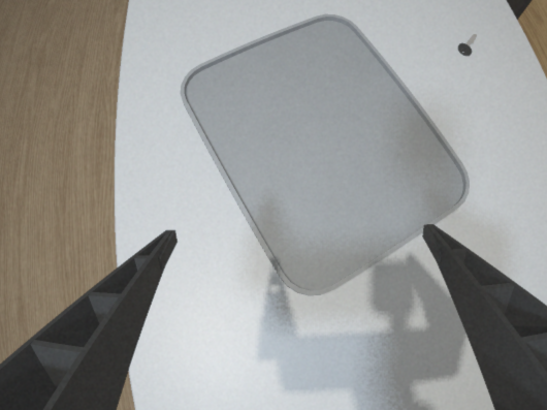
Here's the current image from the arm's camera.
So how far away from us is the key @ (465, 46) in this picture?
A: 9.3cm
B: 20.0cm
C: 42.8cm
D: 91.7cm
C
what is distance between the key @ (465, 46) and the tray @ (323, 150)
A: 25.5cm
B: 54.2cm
A
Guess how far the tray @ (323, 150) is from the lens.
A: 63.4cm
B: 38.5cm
B
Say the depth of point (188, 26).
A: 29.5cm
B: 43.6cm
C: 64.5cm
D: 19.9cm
B
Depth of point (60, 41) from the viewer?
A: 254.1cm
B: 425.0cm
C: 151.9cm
C
